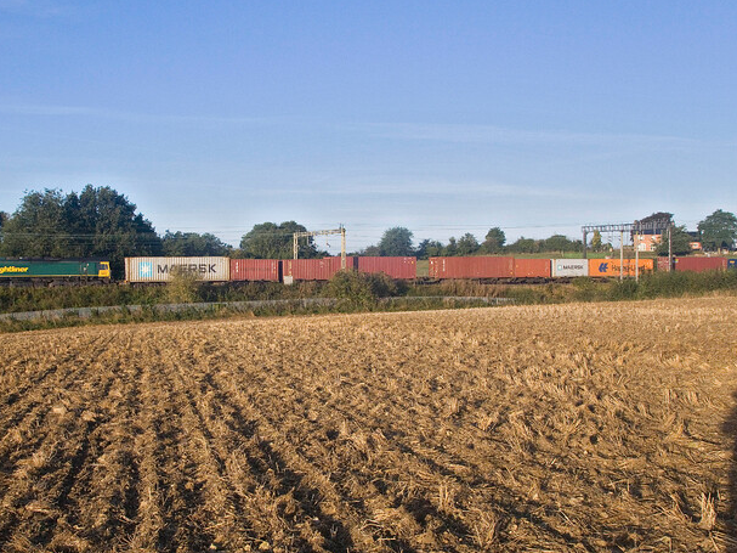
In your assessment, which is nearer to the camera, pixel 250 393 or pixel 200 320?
pixel 250 393

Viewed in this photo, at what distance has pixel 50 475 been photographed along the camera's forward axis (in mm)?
6198

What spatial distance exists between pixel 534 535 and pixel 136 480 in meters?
3.71

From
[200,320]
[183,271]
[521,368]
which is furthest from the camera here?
[183,271]

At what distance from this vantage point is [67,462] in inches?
264

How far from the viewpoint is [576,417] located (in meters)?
8.57

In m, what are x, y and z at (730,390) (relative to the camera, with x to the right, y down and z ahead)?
(5.28, 1.68, 9.90)

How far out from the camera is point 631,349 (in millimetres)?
14844

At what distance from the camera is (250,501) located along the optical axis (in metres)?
5.57

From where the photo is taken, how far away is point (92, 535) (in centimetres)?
484

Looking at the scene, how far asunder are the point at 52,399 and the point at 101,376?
2266 millimetres

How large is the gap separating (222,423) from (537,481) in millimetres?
4049

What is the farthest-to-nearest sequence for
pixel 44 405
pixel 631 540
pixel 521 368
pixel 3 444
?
1. pixel 521 368
2. pixel 44 405
3. pixel 3 444
4. pixel 631 540

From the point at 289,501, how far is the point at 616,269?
6606cm

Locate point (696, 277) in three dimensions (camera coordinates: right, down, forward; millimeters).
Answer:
(20842, 99, 42985)

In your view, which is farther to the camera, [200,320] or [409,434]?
[200,320]

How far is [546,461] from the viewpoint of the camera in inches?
269

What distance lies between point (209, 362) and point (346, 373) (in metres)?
3.55

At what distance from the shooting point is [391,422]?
27.6 ft

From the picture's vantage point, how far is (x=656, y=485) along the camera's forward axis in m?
6.14

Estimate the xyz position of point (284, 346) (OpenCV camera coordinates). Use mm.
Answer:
(-2166, 1819, 16435)

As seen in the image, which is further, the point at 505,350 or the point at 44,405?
the point at 505,350

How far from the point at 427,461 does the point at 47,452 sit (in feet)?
13.9
